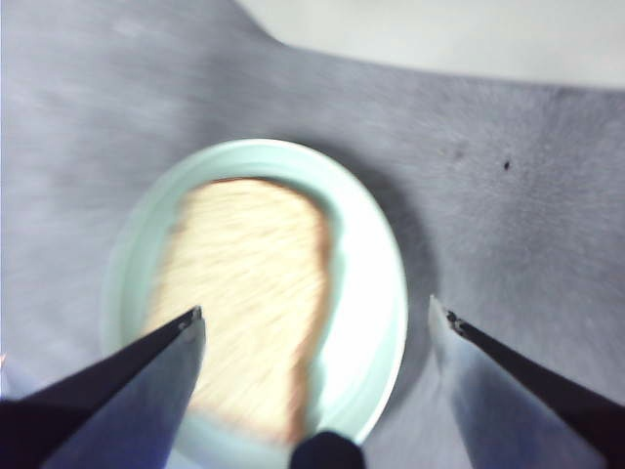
From the camera, how far is the bread at pixel (245, 283)? Round it. Answer in a sentence.
=> The bread at pixel (245, 283) has a depth from the camera of 26 centimeters.
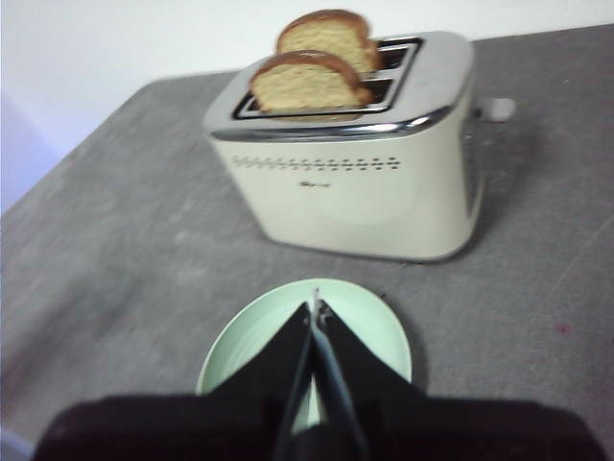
From the camera, how far is the bread at pixel (307, 85)? Round it. Answer in a sentence.
=> The bread at pixel (307, 85) has a depth from the camera of 37 centimeters.
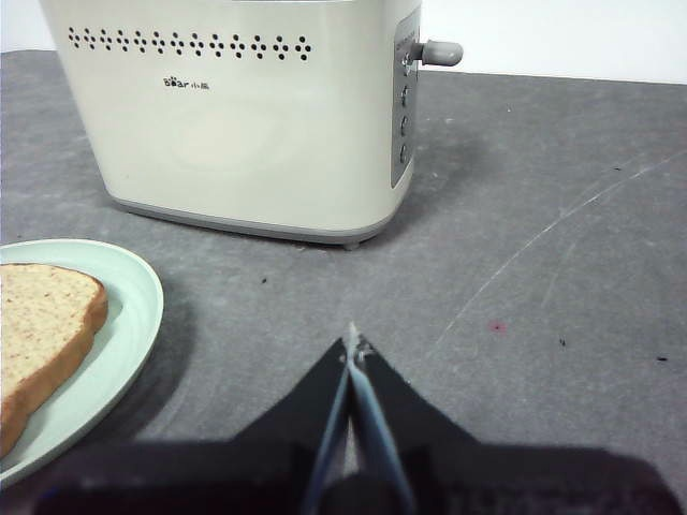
From the camera, how far is the spot at (657, 76)? Round it. Answer in a sentence.
=> The spot at (657, 76) has a depth from the camera of 66 centimeters.
